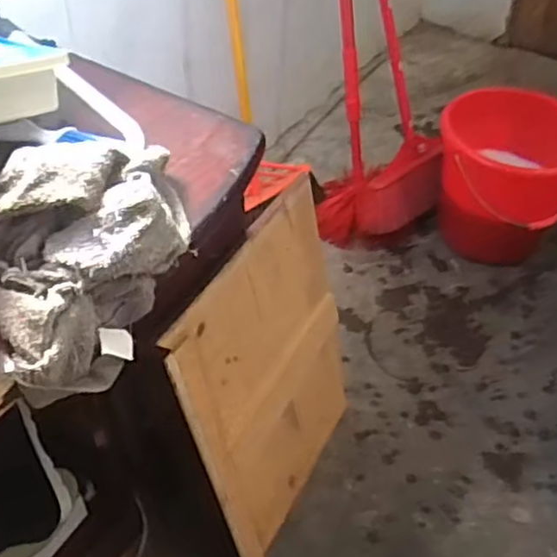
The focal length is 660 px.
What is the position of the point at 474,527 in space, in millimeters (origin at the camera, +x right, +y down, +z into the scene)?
(301, 381, 989)

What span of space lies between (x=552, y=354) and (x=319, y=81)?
904 mm

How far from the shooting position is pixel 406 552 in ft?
3.260

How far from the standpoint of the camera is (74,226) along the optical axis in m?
0.484

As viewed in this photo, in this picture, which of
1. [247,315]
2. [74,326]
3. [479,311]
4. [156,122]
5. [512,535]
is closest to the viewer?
[74,326]

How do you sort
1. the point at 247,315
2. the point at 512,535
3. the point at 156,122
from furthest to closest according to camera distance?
the point at 512,535 → the point at 247,315 → the point at 156,122

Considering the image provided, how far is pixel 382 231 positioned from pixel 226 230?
0.740 m

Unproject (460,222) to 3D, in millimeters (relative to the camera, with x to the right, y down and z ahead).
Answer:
(377, -115, 1355)

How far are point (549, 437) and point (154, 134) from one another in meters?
0.862

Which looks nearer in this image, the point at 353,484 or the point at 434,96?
the point at 353,484

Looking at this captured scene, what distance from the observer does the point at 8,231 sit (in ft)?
1.599

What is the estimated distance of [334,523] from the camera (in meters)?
1.001

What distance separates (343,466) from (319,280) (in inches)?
12.96

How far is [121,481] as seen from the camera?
0.864 metres

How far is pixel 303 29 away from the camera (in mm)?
1548

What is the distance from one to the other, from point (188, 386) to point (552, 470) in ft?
2.393

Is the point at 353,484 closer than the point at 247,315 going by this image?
No

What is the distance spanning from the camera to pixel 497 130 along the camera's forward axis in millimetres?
1352

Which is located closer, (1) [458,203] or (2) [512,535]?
(2) [512,535]

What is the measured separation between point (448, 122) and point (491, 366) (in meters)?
0.483

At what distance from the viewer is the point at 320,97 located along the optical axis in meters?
1.750

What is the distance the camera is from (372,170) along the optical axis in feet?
5.305

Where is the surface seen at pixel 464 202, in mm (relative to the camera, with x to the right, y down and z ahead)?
(372, -153, 1314)
